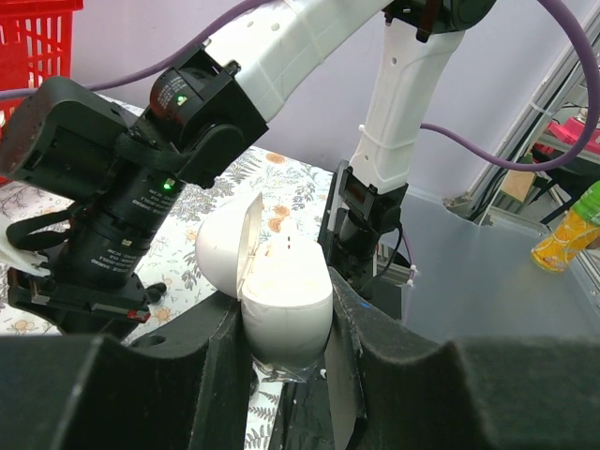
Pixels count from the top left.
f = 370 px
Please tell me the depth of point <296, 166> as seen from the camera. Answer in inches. 29.7 inches
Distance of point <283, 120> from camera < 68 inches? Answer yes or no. Yes
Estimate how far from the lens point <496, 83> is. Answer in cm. 66.4 centimeters
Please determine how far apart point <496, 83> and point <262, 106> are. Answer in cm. 58.0 centimeters
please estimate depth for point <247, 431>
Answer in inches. 13.5 inches
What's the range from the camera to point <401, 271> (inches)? 22.6 inches
